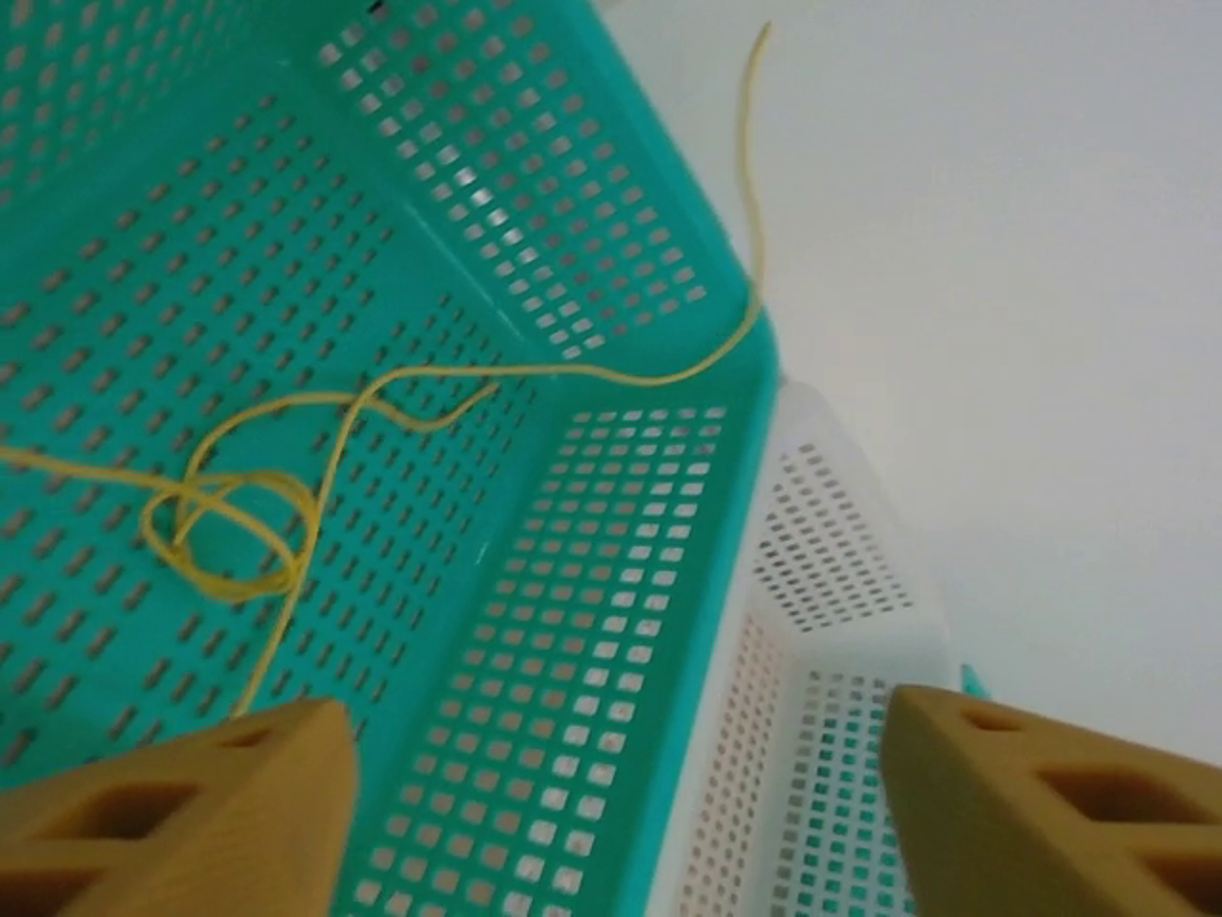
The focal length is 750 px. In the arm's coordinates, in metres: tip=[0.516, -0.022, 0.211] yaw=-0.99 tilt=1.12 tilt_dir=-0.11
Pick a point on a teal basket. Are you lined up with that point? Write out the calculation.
Teal basket: pixel (270, 199)
Spot straight below the gripper: (76, 701)
Offset right in the image ≈ 0.025 m
Offset up in the image ≈ 0.171 m
Image right, in the arm's axes = (cos(yaw), sin(yaw)) = (cos(-0.99), sin(-0.99)) = (0.549, -0.836)
Image up, in the arm's axes = (-sin(yaw), cos(yaw)) = (0.836, 0.549)
Move = offset right × image right + offset up × image up = 0.025 × (0.549, -0.836) + 0.171 × (0.836, 0.549) = (0.157, 0.073) m
Target = tip + move = (0.516, -0.022) + (0.157, 0.073) = (0.673, 0.051) m
Distance to move = √(0.157² + 0.073²) = 0.173 m
Lined up (within 0.02 m)? 0.173 ≥ 0.02, so no
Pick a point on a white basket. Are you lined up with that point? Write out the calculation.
White basket: pixel (778, 830)
Spot straight below the gripper: (76, 701)
Offset right in the image ≈ 0.378 m
Offset up in the image ≈ -0.076 m
Image right, in the arm's axes = (cos(yaw), sin(yaw)) = (cos(-0.99), sin(-0.99)) = (0.549, -0.836)
Image up, in the arm's axes = (-sin(yaw), cos(yaw)) = (0.836, 0.549)
Move = offset right × image right + offset up × image up = 0.378 × (0.549, -0.836) + (-0.076) × (0.836, 0.549) = (0.144, -0.358) m
Target = tip + move = (0.516, -0.022) + (0.144, -0.358) = (0.660, -0.380) m
Distance to move = √(0.144² + (-0.358)²) = 0.386 m
Lined up (within 0.02 m)? 0.386 ≥ 0.02, so no
